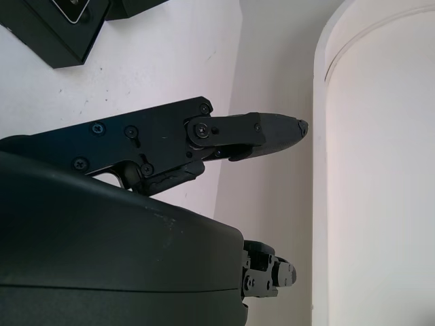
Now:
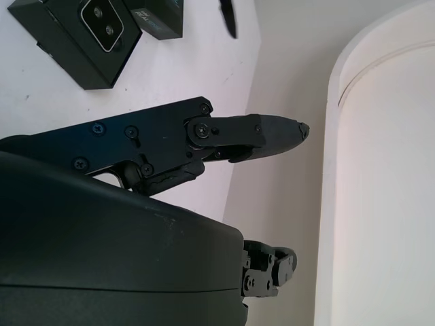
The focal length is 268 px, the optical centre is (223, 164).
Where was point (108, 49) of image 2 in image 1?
[74, 21]
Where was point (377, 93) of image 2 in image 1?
[363, 65]
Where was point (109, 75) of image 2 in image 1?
[79, 50]
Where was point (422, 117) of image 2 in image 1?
[408, 87]
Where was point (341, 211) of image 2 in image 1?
[332, 186]
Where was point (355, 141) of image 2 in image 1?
[343, 115]
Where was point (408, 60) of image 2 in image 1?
[393, 29]
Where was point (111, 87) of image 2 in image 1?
[82, 63]
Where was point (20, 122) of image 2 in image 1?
out of view
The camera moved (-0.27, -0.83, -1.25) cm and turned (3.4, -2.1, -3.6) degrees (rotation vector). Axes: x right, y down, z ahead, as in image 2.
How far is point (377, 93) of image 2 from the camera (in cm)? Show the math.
Match in image 1: (363, 65)
Lens distortion: small
Without the rotation = (363, 65) rotated by (-3.4, 2.1, 3.6) degrees = (378, 90)
Shift in y = 90 - 93 = -3 px, too small to triangulate
Depth by eye ≈ 102.3 cm
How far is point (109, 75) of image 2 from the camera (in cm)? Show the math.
Match in image 1: (79, 50)
Lens distortion: small
Without the rotation = (79, 50) rotated by (-3.4, 2.1, 3.6) degrees = (101, 62)
Shift in y = 62 - 75 = -13 px
Pixels from centre = 62 - 164 = -102 px
Depth = (focal length · move down - pixels from centre · move ahead) / shift = (268 · (-0.83) - (-102) · (-1.25)) / (-13) = (-222.44 - 127.5) / (-13) = -349.94 / (-13) = 26.9 cm
